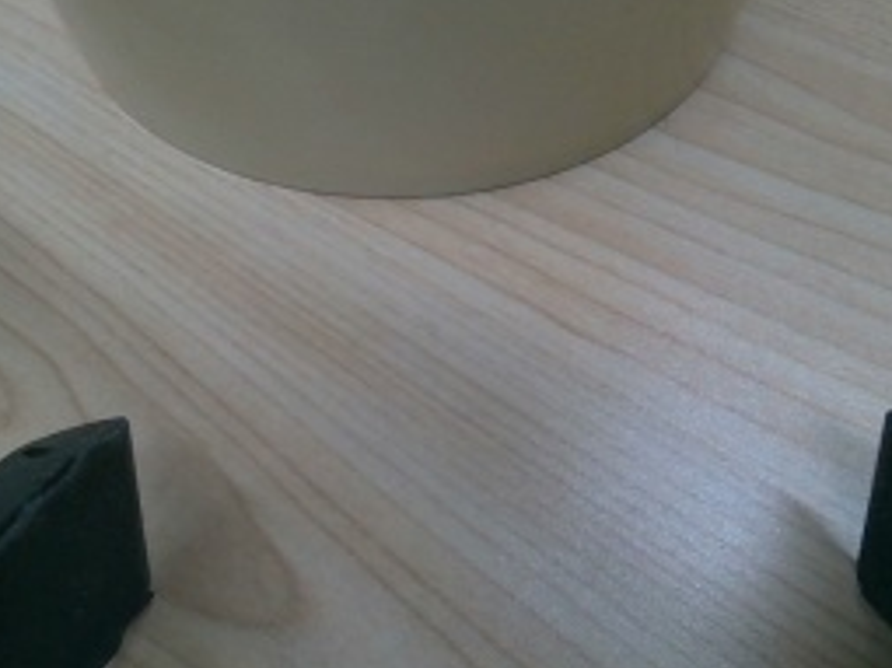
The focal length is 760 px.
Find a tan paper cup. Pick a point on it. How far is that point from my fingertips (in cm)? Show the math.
Where the fingertips would meet: at (496, 432), depth ≈ 11.2 cm
Tan paper cup: at (348, 82), depth ≈ 10.4 cm
Ahead = object depth - fingertip depth = 10.4 - 11.2 = -0.8 cm
Right of the fingertips ≈ -2.1 cm
Down from the fingertips ≈ -4.9 cm
Distance = √(ahead² + right² + down²) = √((-0.8)² + (-2.1)² + (-4.9)²) = 5.4 cm
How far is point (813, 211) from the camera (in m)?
0.124
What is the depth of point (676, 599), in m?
0.095
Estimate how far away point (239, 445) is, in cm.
10.5
